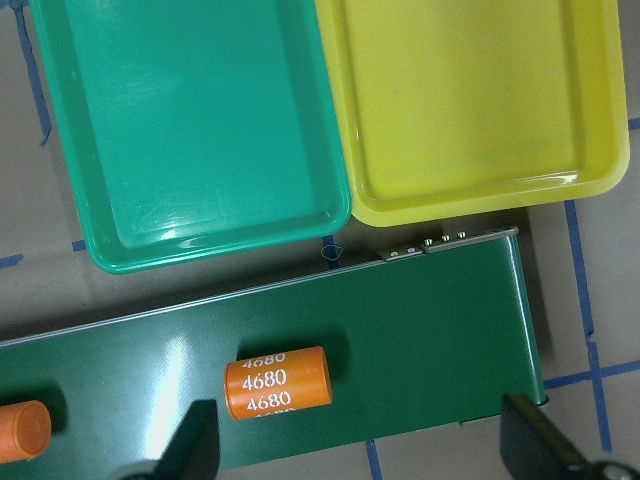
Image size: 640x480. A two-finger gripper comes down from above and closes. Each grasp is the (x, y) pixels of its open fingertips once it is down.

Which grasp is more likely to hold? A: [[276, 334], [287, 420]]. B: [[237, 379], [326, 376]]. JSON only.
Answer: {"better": "A", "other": "too_narrow"}

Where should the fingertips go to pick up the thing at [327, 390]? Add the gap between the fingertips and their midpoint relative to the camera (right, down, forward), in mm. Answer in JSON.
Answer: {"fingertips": [[271, 340], [286, 416]], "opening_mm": 67, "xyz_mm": [-36, 116, 390]}

